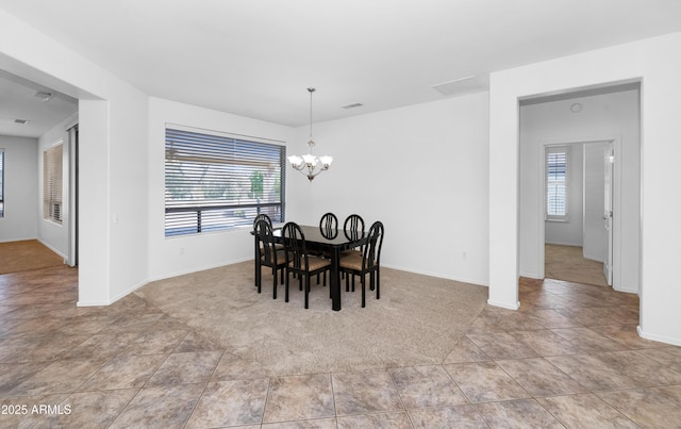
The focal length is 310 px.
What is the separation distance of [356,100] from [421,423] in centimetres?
412

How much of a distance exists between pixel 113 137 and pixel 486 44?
422cm

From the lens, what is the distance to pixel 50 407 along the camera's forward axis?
189 cm

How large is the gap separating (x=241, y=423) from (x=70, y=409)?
108 centimetres

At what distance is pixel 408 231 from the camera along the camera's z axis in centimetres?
509

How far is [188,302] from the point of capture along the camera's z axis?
365cm

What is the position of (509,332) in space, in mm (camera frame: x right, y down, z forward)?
(1592, 1115, 2895)

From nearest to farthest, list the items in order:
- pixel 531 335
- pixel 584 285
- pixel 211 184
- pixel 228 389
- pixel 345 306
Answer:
pixel 228 389, pixel 531 335, pixel 345 306, pixel 584 285, pixel 211 184

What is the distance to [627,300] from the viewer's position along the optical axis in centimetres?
370

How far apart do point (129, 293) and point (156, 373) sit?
2.22 metres

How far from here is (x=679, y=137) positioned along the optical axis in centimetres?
265

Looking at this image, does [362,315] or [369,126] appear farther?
[369,126]

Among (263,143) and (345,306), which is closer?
(345,306)

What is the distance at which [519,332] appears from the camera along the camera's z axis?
9.49 feet

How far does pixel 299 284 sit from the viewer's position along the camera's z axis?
4238mm

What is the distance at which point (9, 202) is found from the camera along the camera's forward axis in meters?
7.46

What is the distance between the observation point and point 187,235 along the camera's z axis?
502 centimetres

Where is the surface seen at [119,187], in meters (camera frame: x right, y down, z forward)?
(-2.76, -0.33, 3.83)

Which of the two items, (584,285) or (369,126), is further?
(369,126)

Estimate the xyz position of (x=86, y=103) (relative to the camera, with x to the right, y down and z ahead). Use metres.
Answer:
(-2.93, -1.28, 3.55)

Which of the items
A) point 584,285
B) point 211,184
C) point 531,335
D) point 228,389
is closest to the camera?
point 228,389

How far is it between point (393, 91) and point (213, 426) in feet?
13.4

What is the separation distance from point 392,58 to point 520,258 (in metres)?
3.64
